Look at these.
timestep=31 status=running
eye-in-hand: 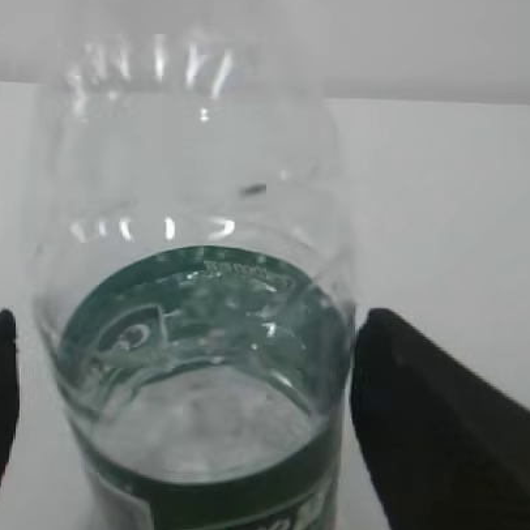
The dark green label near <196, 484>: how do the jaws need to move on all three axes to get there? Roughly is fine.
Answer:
right: 0 centimeters, down: 2 centimeters, back: 2 centimeters
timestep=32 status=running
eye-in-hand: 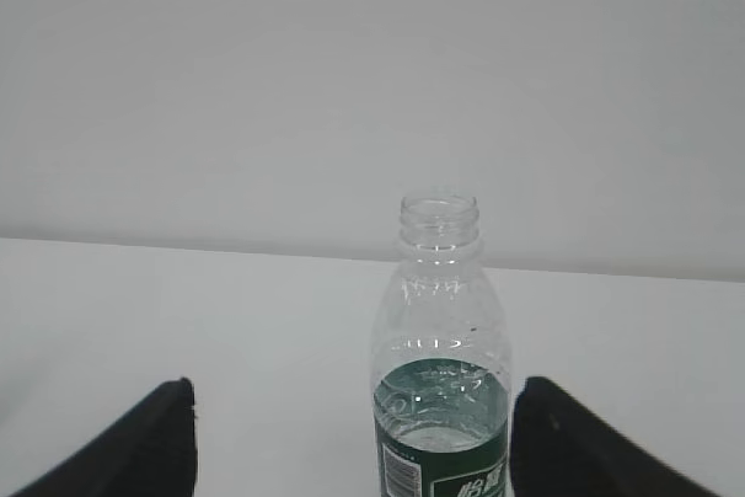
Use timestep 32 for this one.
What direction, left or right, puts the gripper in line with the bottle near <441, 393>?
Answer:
right
